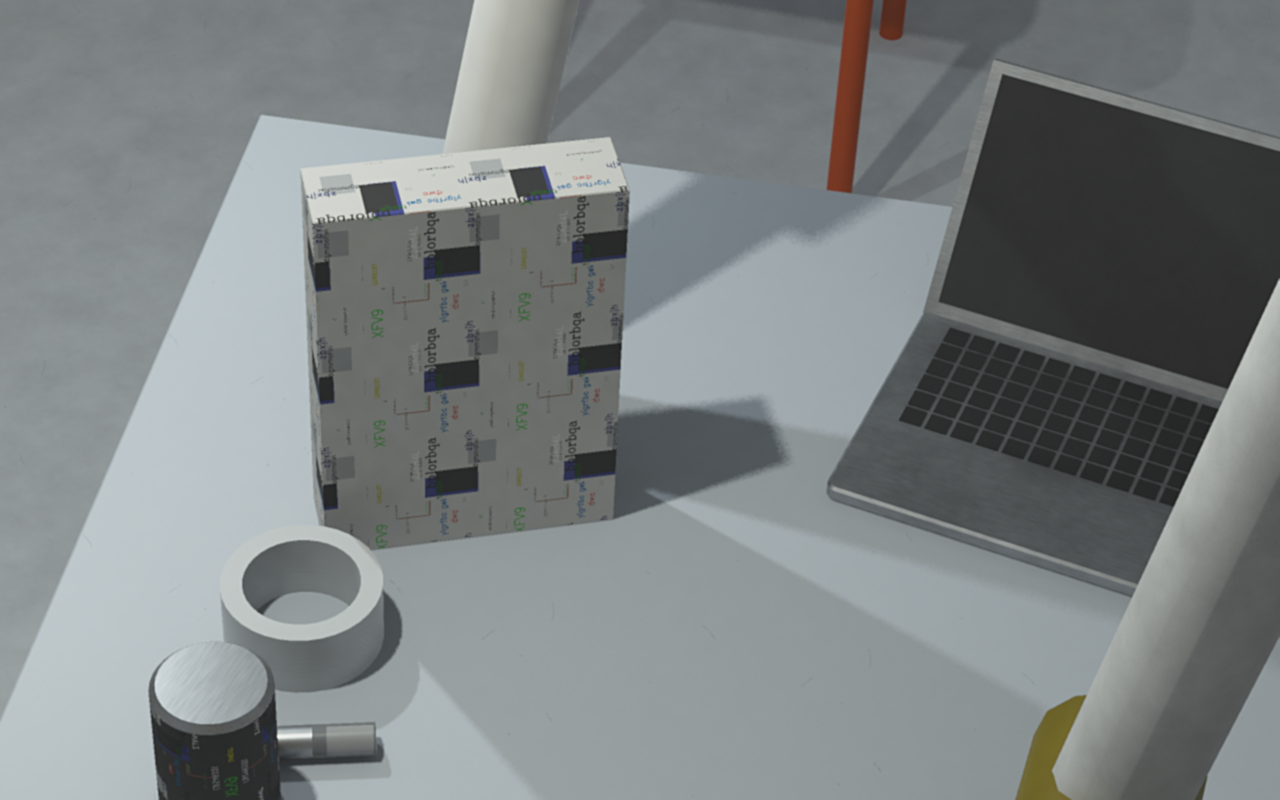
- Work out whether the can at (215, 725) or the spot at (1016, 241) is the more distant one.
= spot at (1016, 241)
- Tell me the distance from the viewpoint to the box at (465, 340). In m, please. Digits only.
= 1.92
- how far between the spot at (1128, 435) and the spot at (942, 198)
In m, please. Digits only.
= 1.24
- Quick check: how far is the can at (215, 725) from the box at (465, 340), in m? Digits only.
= 0.31
